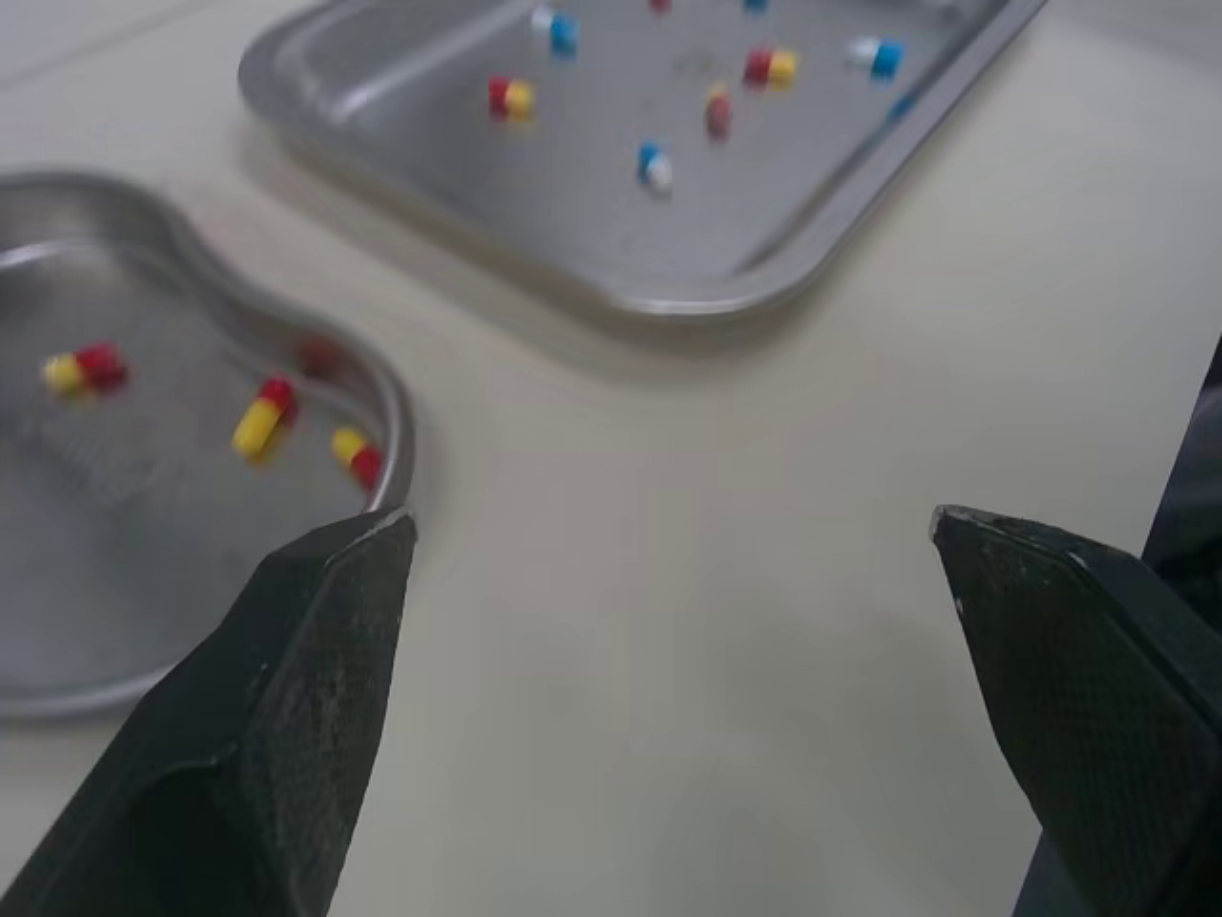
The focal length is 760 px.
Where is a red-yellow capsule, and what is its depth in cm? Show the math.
Location: (273, 402)
Opposite edges: (239, 453), (287, 382)
Apparent span = √((287 - 239)² + (453 - 382)²) = 86 px
True span ≈ 2.3 cm
Depth = focal length · true span / apparent span = 760 · 2.3 / 86 = 20.3 cm
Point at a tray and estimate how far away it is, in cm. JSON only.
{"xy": [138, 526], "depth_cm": 17.4}
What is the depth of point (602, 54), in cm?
31.4
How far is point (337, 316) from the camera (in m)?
0.219
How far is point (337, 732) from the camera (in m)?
0.071
